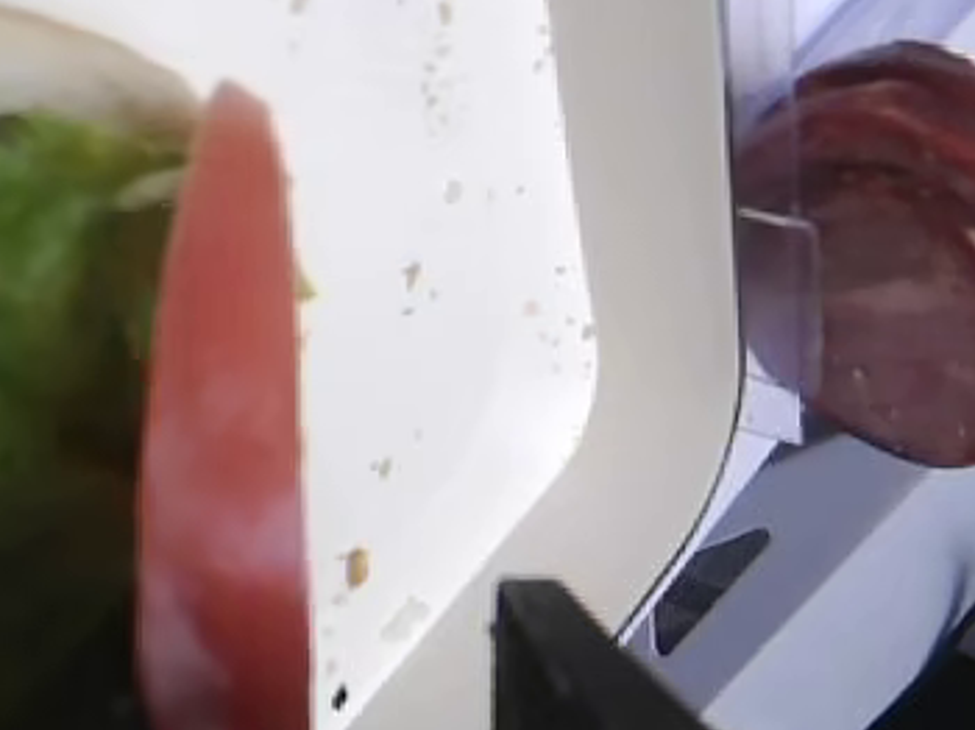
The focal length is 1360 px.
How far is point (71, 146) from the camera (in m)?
0.117
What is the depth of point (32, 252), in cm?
10.7
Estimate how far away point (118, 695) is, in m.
0.094
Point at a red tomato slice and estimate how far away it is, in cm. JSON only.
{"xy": [224, 564], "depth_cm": 9.3}
